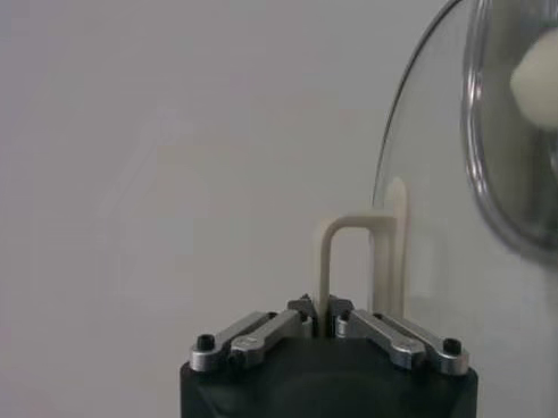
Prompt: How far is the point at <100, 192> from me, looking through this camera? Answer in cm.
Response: 59.3

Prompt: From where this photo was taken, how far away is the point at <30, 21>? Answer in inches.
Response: 24.6

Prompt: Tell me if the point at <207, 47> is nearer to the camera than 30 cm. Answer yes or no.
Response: No.

